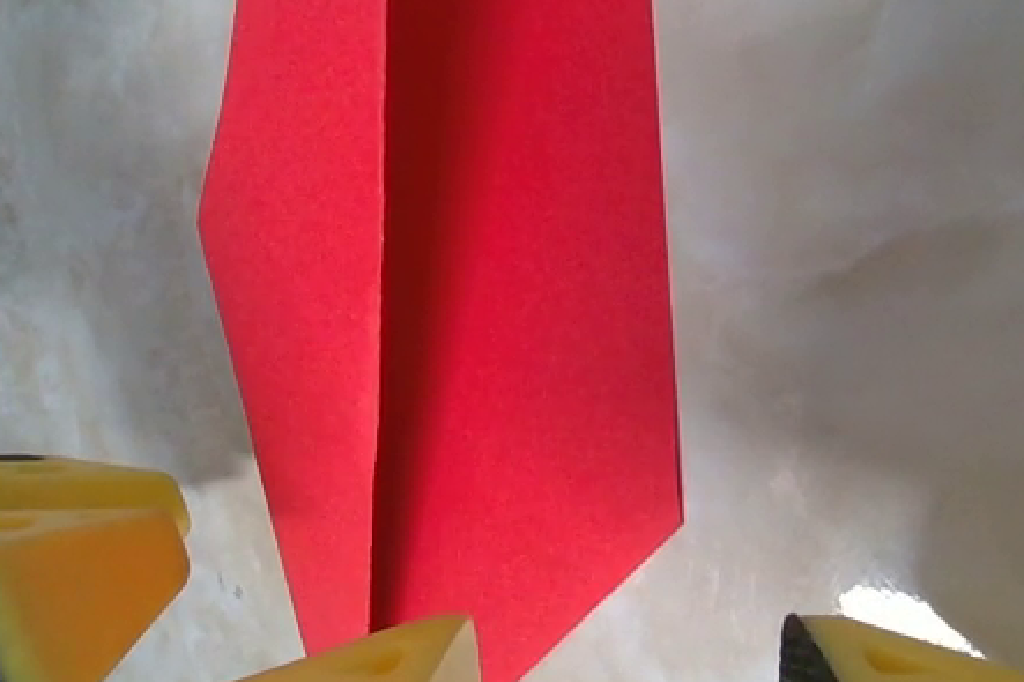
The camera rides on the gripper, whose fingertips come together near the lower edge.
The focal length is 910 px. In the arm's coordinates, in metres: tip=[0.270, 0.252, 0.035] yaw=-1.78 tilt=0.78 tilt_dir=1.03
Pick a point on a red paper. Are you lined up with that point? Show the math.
Red paper: pixel (521, 491)
Where the gripper would land if it went straight down: (778, 568)
Offset right in the image ≈ -0.047 m
Offset up in the image ≈ -0.002 m
Image right, in the arm's axes = (cos(yaw), sin(yaw)) = (cos(-1.78), sin(-1.78)) = (-0.208, -0.978)
Image up, in the arm's axes = (-sin(yaw), cos(yaw)) = (0.978, -0.208)
Move = offset right × image right + offset up × image up = -0.047 × (-0.208, -0.978) + (-0.002) × (0.978, -0.208) = (0.008, 0.046) m
New position = tip + move = (0.270, 0.252) + (0.008, 0.046) = (0.278, 0.298) m
Distance to move = √(0.008² + 0.046²) = 0.047 m
Lined up (within 0.02 m)? 0.047 ≥ 0.02, so no
